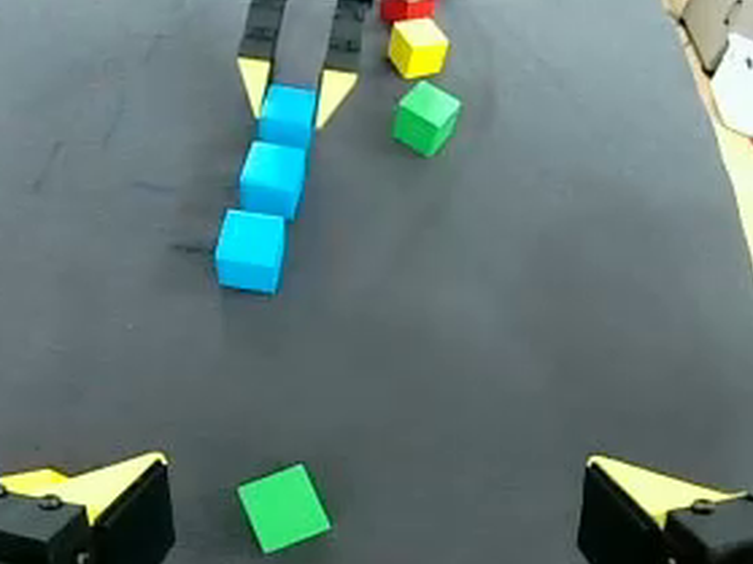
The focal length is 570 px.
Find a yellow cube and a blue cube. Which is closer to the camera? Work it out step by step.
Yellow cube: at (416, 41), depth ≈ 37.7 cm
Blue cube: at (249, 246), depth ≈ 27.9 cm
Depths: 27.9 < 37.7
Answer: blue cube
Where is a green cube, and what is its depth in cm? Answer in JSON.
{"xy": [284, 508], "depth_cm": 21.9}
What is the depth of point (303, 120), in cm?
32.5
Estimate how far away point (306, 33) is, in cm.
41.1
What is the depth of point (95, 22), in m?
0.40
